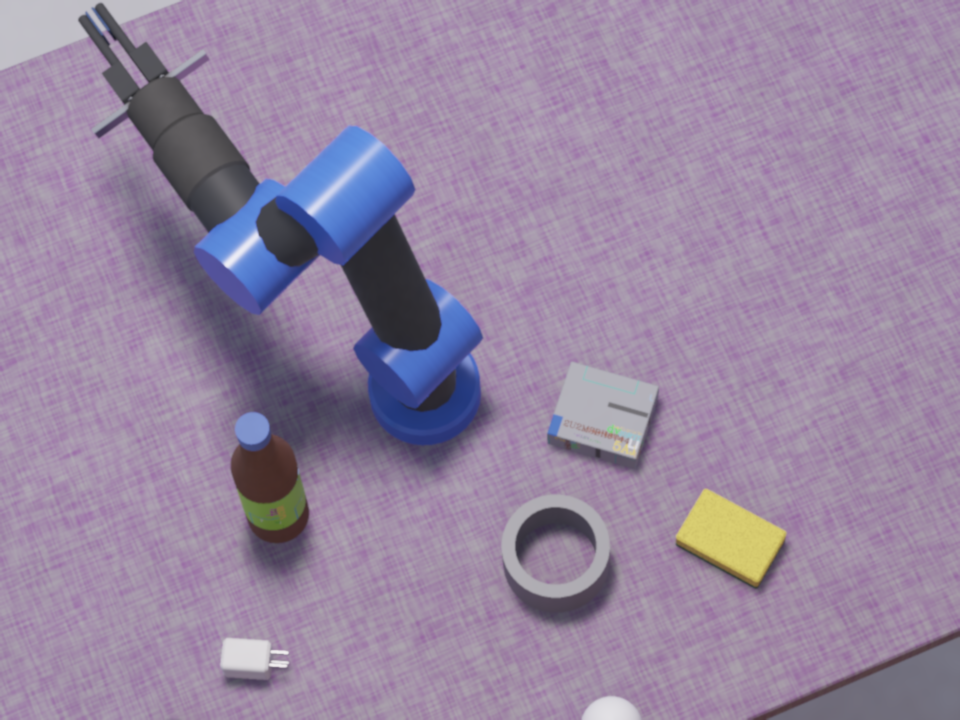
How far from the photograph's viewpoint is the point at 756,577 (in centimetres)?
267.3

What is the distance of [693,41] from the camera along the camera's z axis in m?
2.91

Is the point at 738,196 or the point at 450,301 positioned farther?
the point at 738,196

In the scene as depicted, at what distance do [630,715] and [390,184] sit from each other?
54.0cm

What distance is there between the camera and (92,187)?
9.431ft

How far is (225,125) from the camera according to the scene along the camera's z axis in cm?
289.6

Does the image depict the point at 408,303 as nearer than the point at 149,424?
Yes

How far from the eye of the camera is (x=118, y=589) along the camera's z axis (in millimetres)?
2716

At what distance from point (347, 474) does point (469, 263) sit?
24.9 centimetres

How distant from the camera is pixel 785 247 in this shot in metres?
2.83

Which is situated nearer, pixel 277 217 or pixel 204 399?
pixel 277 217

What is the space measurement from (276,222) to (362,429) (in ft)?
1.14

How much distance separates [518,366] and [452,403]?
88 mm

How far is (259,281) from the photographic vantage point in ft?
8.18

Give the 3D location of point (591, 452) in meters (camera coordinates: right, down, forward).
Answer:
(0.106, 0.088, 2.738)

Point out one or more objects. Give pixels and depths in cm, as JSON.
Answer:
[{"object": "bottle", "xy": [268, 481], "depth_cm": 258.6}, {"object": "sponge", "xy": [730, 538], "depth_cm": 268.9}]

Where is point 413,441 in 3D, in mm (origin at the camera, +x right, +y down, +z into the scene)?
(-64, 78, 2749)

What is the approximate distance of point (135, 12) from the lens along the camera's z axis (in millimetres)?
3964
